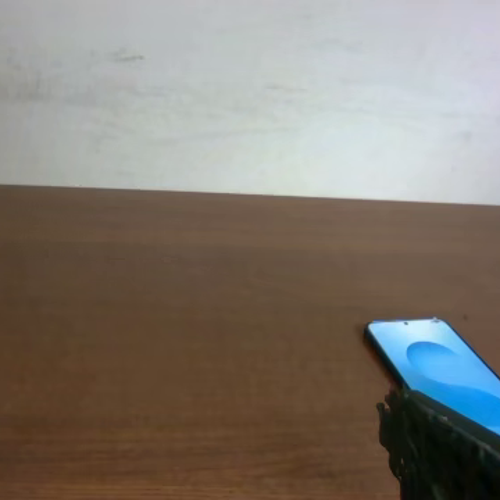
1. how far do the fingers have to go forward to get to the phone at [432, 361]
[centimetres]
approximately 20.5cm
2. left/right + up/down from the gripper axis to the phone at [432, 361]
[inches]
right by 7.6in, then down by 6.2in
